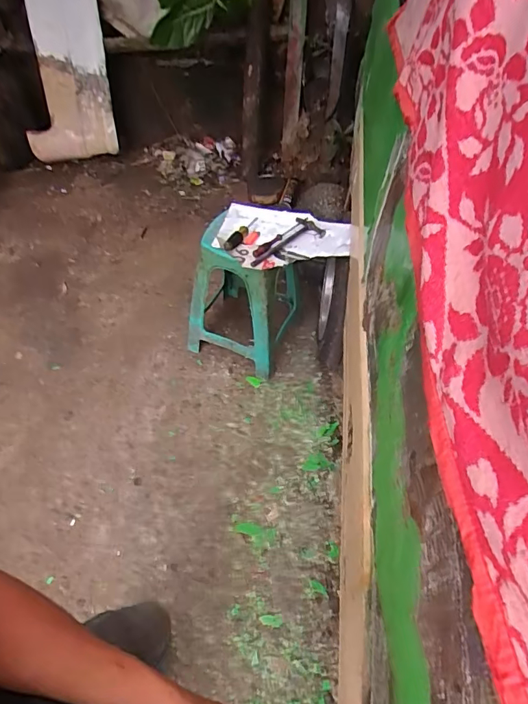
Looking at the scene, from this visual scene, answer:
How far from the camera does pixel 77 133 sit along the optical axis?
2.226 metres

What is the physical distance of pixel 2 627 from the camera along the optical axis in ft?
1.243

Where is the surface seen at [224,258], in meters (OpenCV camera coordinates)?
(-0.111, -0.265, 1.295)

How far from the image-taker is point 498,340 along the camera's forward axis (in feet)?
1.211

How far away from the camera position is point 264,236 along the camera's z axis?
1.305m

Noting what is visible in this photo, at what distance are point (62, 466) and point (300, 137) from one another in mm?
1790

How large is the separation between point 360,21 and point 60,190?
150.7 centimetres

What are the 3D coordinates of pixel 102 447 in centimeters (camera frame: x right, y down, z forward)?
(-50.1, 29.7, 142.0)

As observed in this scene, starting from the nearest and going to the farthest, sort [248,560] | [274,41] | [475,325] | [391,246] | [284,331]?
[475,325]
[391,246]
[248,560]
[284,331]
[274,41]

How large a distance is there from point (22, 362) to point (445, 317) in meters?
1.553

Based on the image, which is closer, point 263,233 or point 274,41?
point 263,233

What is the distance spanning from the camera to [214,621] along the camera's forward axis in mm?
1140

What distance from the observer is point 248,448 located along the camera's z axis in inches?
56.01

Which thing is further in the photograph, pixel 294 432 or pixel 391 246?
pixel 294 432

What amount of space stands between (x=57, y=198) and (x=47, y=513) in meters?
1.534

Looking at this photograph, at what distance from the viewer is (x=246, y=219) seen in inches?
53.85

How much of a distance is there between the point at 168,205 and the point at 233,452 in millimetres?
1327

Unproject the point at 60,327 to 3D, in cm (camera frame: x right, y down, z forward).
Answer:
(-75.7, -9.1, 170.1)

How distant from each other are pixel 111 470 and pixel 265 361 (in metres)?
0.588

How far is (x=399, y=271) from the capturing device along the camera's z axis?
2.467 feet

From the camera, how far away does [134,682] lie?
1.446 ft

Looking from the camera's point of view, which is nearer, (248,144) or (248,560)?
(248,560)

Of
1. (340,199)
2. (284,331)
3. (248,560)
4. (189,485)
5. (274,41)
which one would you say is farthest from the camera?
(274,41)
